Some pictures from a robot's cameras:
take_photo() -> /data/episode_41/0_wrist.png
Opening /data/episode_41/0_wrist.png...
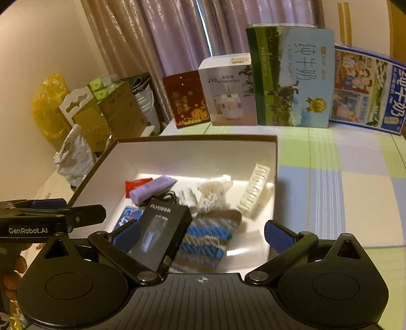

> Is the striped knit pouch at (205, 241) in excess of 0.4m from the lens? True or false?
false
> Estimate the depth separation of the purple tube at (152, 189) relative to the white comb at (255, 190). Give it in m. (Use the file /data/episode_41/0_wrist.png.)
0.065m
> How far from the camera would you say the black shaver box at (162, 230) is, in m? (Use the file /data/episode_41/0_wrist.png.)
0.291m
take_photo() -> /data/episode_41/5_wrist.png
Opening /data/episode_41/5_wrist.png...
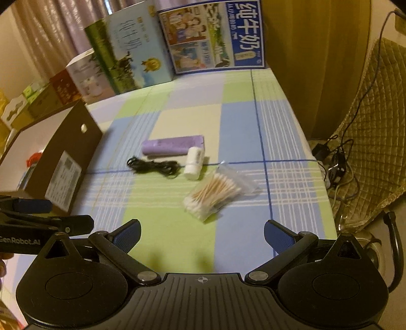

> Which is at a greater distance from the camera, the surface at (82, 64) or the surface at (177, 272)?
the surface at (82, 64)
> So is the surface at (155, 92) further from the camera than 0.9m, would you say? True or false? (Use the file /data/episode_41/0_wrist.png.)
true
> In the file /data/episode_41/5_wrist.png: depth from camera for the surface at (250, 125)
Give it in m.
0.347m
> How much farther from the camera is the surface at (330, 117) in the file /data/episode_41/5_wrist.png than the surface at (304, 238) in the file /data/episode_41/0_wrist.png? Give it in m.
0.627m
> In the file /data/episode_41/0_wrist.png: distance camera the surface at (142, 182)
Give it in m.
0.408m
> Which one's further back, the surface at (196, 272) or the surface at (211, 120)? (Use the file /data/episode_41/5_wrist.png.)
the surface at (211, 120)
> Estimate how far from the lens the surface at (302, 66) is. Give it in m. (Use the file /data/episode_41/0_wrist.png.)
0.332m
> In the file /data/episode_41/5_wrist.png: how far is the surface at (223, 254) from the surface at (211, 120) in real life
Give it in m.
0.262m
